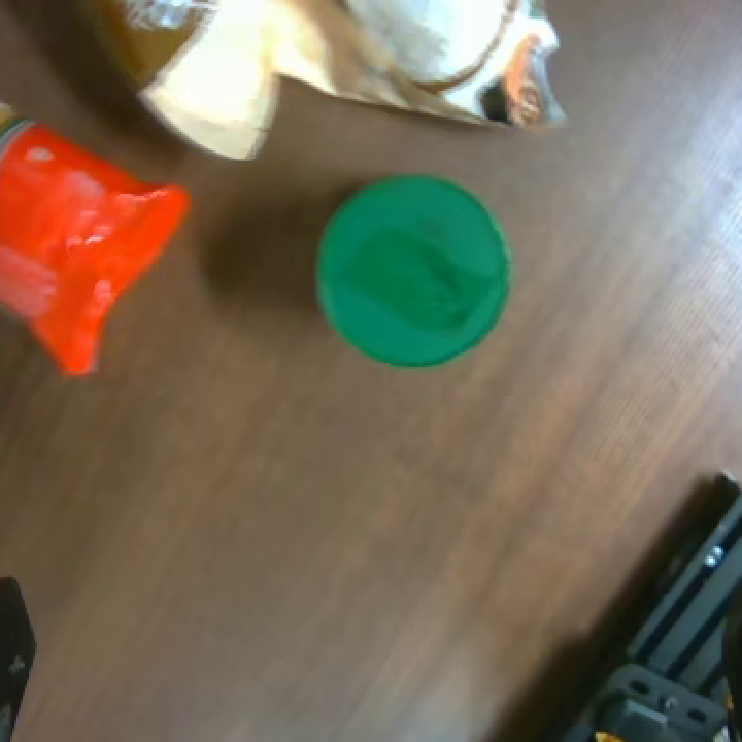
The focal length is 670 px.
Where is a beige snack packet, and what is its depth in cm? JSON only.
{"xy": [442, 58], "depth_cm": 25.2}
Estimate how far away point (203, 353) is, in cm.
32.2
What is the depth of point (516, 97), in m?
0.273
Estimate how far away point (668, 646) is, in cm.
33.6
